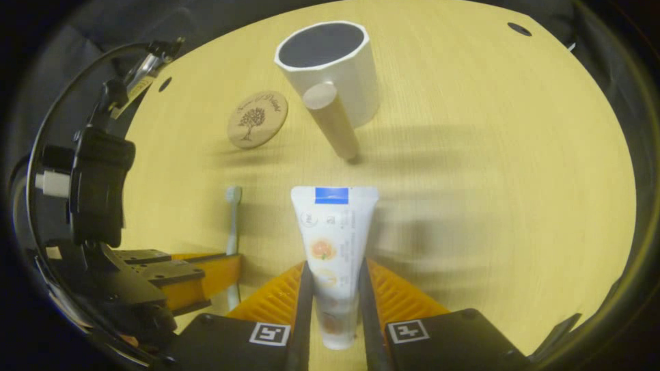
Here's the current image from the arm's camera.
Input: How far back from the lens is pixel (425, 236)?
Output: 166 mm
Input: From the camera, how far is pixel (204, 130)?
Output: 276 mm
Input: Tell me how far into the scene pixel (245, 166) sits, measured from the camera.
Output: 236 mm
